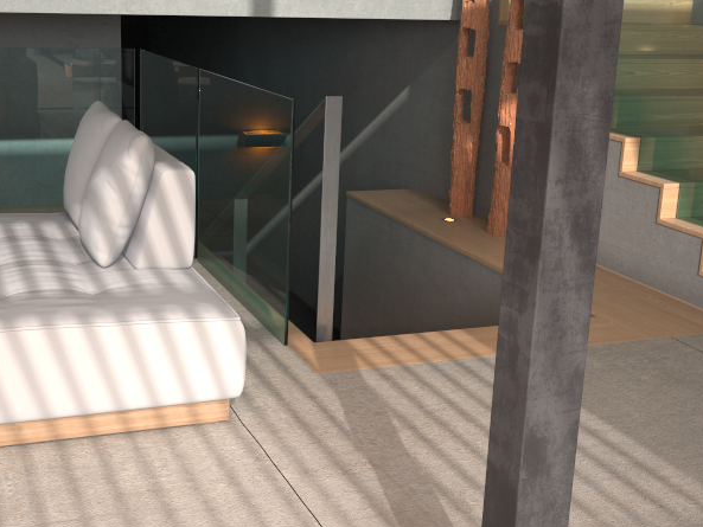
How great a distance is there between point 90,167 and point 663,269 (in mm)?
2783

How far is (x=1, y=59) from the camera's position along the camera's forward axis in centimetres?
604

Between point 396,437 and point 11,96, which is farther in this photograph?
point 11,96

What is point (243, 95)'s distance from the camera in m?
4.46

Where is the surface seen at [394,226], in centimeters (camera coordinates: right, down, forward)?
(27, -23, 663)

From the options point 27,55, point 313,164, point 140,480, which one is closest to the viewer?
point 140,480

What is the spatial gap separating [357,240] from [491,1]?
71.5 inches

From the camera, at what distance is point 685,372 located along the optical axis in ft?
13.5

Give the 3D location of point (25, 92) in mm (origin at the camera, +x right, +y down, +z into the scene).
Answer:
(-1953, -1023, 6148)

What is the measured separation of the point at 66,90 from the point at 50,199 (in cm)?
68

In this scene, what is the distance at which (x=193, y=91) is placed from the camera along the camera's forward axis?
521 cm

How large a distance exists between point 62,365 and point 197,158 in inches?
91.5

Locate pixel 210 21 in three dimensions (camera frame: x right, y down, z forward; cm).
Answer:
(-165, -283, 1211)

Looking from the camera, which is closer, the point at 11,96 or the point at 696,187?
the point at 696,187

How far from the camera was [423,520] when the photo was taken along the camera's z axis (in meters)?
2.88

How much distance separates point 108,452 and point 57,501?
1.06 ft

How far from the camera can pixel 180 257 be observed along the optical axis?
379cm

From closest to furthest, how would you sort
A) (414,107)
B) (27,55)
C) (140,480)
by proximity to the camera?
(140,480) → (27,55) → (414,107)

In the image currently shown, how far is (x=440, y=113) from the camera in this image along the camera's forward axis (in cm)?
713

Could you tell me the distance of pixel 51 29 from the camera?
7.21 metres

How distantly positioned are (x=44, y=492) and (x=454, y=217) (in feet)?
13.5

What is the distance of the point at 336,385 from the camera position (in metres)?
3.79

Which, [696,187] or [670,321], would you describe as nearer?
[670,321]
